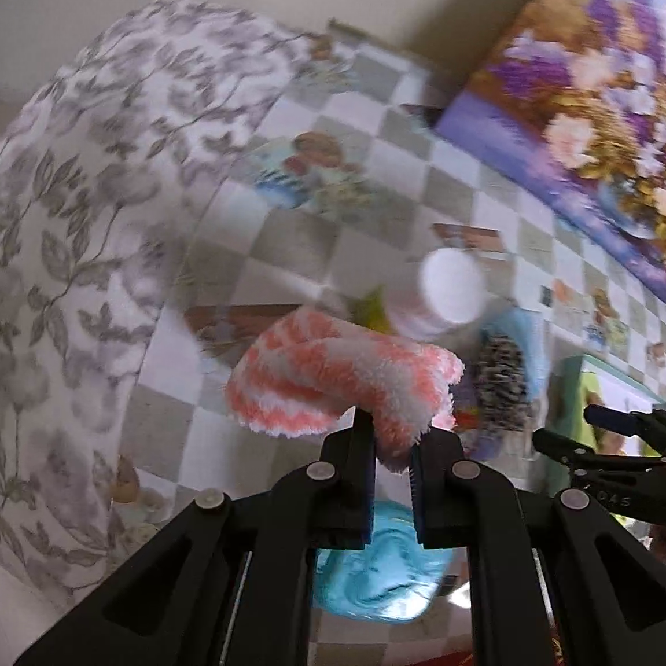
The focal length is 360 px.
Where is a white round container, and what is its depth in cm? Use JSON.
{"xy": [440, 293], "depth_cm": 21.3}
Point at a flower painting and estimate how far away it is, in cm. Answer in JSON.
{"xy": [617, 100], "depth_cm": 30.8}
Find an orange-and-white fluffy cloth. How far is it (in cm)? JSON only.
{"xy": [312, 367], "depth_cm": 11.5}
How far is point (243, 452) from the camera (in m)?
0.233
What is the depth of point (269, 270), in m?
0.277
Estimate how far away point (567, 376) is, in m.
0.374
